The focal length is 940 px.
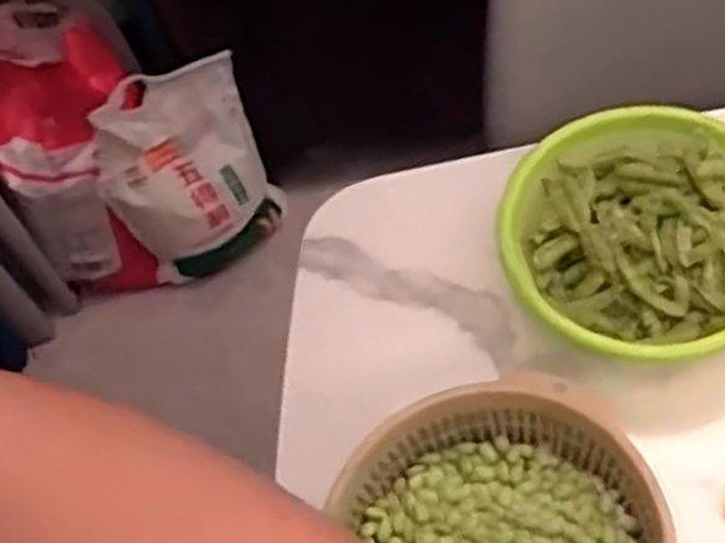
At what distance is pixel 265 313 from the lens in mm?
1873

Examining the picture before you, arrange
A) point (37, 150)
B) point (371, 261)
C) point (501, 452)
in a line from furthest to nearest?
point (37, 150)
point (371, 261)
point (501, 452)

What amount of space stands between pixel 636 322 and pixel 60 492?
0.422m

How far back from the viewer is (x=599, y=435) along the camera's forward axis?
0.572m

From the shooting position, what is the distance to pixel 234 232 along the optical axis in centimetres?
174.2

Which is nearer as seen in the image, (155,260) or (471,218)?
(471,218)

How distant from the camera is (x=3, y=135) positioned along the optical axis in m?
1.719

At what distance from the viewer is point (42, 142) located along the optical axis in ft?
5.709

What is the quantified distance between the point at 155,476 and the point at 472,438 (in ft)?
0.947

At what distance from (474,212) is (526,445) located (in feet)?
0.822

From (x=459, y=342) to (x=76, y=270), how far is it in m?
1.193

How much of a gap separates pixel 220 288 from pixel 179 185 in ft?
0.941

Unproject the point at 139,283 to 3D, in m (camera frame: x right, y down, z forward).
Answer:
(-0.416, 0.021, 1.834)

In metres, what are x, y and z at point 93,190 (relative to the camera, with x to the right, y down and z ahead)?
(-0.435, -0.134, 1.589)

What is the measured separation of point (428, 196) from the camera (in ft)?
2.675

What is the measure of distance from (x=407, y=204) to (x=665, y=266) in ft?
0.796

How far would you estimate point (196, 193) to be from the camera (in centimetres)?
166.3

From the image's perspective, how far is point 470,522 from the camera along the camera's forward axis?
1.978ft

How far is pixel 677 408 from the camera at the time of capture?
0.658 m

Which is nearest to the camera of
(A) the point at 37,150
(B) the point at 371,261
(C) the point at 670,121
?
(C) the point at 670,121

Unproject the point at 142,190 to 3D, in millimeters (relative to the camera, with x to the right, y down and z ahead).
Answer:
(-362, -137, 1616)

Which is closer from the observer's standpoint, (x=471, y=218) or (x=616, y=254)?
(x=616, y=254)
